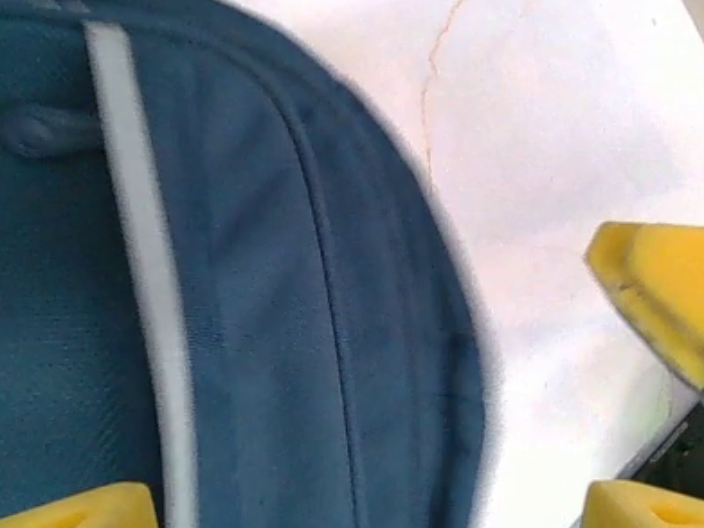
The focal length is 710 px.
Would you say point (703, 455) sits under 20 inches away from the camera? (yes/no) yes
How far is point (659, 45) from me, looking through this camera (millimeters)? Point (659, 45) sits about 548 millimeters away.
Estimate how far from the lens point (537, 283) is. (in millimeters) 445 millimeters, roughly.
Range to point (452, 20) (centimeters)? The depth is 45.0 centimeters.
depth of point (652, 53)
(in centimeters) That's 54.2 centimeters.
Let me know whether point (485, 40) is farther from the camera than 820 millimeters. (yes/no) no
